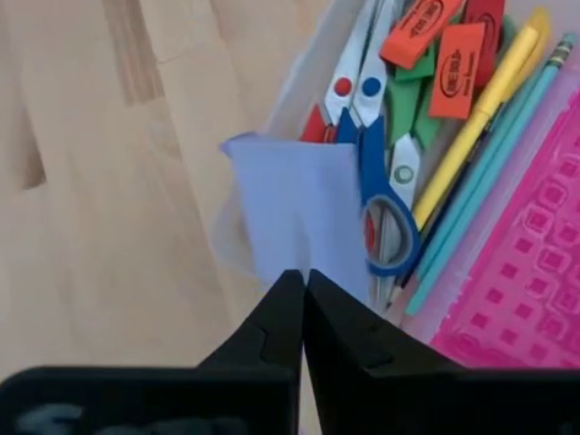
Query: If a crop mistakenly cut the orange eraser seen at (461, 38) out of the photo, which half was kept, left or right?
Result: Left
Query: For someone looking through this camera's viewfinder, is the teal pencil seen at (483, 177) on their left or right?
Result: Right
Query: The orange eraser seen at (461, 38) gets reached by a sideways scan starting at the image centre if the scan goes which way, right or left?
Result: Right
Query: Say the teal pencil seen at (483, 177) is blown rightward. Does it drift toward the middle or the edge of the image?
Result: The edge
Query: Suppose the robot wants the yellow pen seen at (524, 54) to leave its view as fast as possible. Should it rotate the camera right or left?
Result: Left
